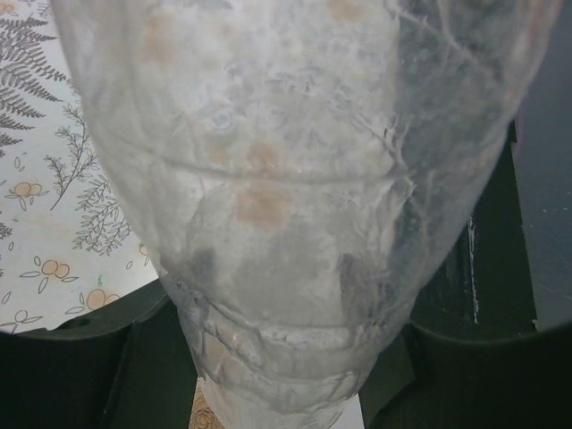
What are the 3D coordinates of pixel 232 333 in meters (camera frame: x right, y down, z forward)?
(-0.011, 0.029, 0.087)

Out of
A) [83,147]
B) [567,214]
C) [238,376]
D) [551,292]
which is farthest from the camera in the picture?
[567,214]

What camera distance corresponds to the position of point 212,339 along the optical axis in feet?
0.31

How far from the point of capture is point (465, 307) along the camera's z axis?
0.886ft

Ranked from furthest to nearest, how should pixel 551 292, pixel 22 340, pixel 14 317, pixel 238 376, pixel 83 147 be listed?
pixel 551 292
pixel 83 147
pixel 14 317
pixel 238 376
pixel 22 340

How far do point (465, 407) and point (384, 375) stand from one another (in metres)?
0.04

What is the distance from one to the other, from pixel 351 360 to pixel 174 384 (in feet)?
0.17

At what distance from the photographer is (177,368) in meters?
0.10

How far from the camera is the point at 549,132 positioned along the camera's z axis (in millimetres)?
371

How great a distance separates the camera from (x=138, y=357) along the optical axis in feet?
0.24

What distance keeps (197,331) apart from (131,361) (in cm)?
2.6

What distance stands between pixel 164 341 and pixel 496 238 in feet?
0.99

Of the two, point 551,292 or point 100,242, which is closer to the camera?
point 100,242

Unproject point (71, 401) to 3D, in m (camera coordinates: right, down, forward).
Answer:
(-0.032, 0.028, 0.053)

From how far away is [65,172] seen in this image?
0.25 metres

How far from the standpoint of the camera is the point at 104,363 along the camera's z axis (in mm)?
62

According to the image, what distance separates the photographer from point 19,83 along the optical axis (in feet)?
0.88

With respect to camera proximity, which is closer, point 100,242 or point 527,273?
point 100,242

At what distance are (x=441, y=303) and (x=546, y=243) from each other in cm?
12.8

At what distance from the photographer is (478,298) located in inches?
10.74

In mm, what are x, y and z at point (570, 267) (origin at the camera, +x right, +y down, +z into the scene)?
(257, 44, 305)

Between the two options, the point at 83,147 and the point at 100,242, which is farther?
the point at 83,147

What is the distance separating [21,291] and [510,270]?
0.36 metres
